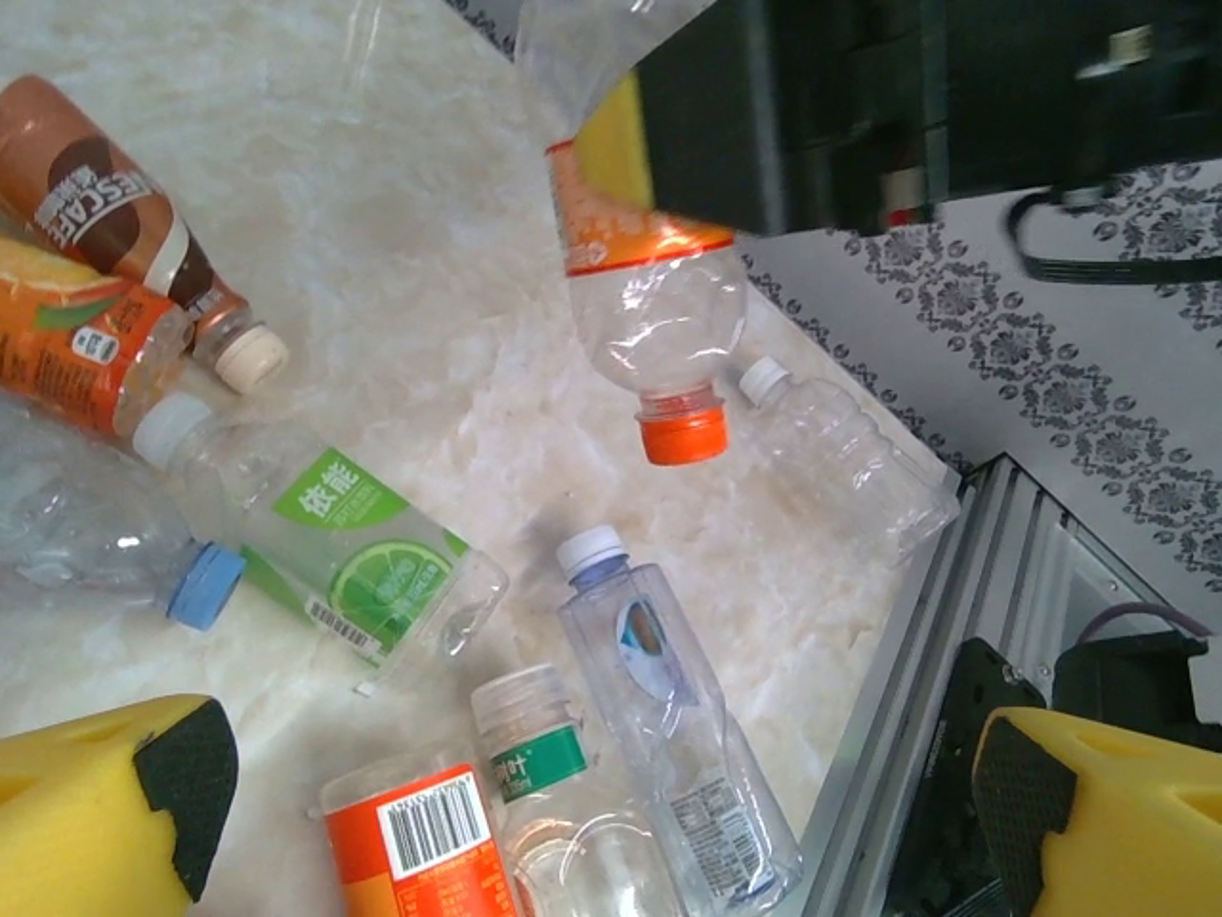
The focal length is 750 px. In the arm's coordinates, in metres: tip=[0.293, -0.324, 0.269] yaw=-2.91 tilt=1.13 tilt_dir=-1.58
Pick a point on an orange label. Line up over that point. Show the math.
Orange label: at (413, 849)
Where the gripper would land: (297, 906)
Gap right in the picture ≈ 0.025 m
Gap up in the picture ≈ 0.015 m
Picture right, in the arm's axes = (cos(yaw), sin(yaw)) = (cos(-2.91), sin(-2.91)) = (-0.973, -0.230)
Picture up, in the arm's axes = (-sin(yaw), cos(yaw)) = (0.230, -0.973)
Move = gap right · picture right + gap up · picture up = 0.025 · (-0.973, -0.230) + 0.015 · (0.230, -0.973) = (-0.021, -0.020) m
Goal = tip + move = (0.293, -0.324) + (-0.021, -0.020) = (0.272, -0.344) m
Length of the move = √((-0.021)² + (-0.020)²) = 0.029 m
Lined up to begin with (within 0.02 m)? 0.029 ≥ 0.02, so no
